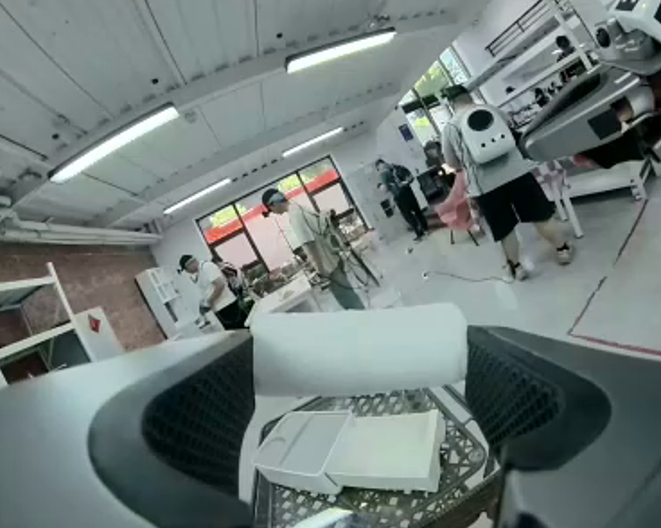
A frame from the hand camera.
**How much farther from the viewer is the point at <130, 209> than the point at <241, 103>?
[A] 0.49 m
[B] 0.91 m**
[B] 0.91 m

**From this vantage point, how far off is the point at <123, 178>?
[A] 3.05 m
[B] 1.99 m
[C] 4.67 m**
[A] 3.05 m

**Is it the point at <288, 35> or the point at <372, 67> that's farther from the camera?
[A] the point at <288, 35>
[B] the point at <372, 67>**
[B] the point at <372, 67>

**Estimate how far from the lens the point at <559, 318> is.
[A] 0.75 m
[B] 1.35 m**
[B] 1.35 m

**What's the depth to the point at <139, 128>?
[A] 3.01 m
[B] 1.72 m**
[B] 1.72 m

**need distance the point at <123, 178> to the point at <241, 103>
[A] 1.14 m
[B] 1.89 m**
[B] 1.89 m

